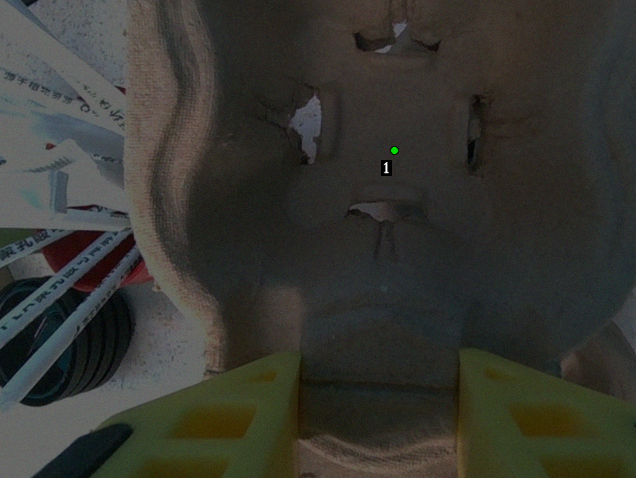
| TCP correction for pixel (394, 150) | Right: 0.5 cm / up: 2.7 cm. |
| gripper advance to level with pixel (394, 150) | 5.6 cm. |
